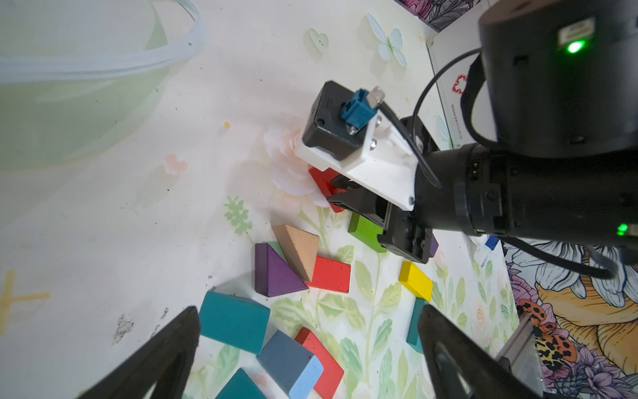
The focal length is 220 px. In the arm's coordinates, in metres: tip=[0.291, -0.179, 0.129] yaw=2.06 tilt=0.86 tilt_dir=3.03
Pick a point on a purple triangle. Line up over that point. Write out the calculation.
Purple triangle: at (277, 280)
Spot straight below the gripper: (234, 280)
Error right in the image ≈ 0.029 m
Error up in the image ≈ 0.001 m
Image right, in the arm's axes = (cos(yaw), sin(yaw)) = (cos(2.06), sin(2.06)) = (-0.470, 0.883)
Image up, in the arm's axes = (-sin(yaw), cos(yaw)) = (-0.883, -0.470)
Move = error right * image right + error up * image up = 0.029 * (-0.470, 0.883) + 0.001 * (-0.883, -0.470) = (-0.015, 0.025) m
New position = tip + move = (0.291, -0.179) + (-0.015, 0.025) = (0.276, -0.154) m
Distance to move = sqrt((-0.015)^2 + 0.025^2) = 0.029 m
Lined up already (within 0.02 m)? 0.029 >= 0.02, so no
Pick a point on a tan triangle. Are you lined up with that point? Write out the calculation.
Tan triangle: at (297, 241)
Spot straight below the gripper: (234, 280)
Error right in the image ≈ 0.049 m
Error up in the image ≈ 0.032 m
Image right, in the arm's axes = (cos(yaw), sin(yaw)) = (cos(2.06), sin(2.06)) = (-0.470, 0.883)
Image up, in the arm's axes = (-sin(yaw), cos(yaw)) = (-0.883, -0.470)
Move = error right * image right + error up * image up = 0.049 * (-0.470, 0.883) + 0.032 * (-0.883, -0.470) = (-0.051, 0.028) m
New position = tip + move = (0.291, -0.179) + (-0.051, 0.028) = (0.240, -0.151) m
Distance to move = sqrt((-0.051)^2 + 0.028^2) = 0.058 m
Lined up (within 0.02 m)? 0.058 >= 0.02, so no
